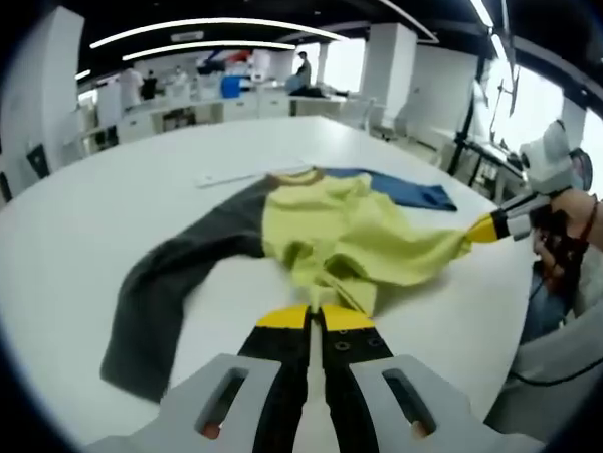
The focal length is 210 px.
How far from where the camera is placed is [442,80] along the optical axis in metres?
3.02

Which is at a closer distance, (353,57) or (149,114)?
(149,114)

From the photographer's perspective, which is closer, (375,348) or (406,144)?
(375,348)

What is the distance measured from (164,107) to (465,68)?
17.204 feet

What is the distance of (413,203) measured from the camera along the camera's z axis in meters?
0.41

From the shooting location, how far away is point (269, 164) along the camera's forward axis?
1.635 ft

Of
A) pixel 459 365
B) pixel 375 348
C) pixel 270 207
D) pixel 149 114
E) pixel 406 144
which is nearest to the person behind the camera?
pixel 375 348

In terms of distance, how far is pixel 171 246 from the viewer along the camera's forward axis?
0.25m

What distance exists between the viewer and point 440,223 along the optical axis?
36.6 cm

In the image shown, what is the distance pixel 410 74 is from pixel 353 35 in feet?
6.54

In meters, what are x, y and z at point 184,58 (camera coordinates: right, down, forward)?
(-3.412, -4.615, 3.933)

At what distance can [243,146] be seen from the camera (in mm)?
593

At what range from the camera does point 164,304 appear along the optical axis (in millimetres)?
191

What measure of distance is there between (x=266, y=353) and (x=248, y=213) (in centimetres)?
28.0

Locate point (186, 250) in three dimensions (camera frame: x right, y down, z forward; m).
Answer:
(-0.148, 0.031, 0.245)

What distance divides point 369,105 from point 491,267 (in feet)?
8.27

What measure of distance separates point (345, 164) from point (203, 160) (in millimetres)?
377

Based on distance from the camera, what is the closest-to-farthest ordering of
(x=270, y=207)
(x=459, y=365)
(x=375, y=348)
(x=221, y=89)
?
1. (x=375, y=348)
2. (x=459, y=365)
3. (x=270, y=207)
4. (x=221, y=89)

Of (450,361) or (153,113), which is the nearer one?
(450,361)

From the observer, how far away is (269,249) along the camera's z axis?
0.28 m

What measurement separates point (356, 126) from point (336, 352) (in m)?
2.71

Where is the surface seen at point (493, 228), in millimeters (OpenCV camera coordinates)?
(233, 6, 181)

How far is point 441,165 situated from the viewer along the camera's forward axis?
177.7cm
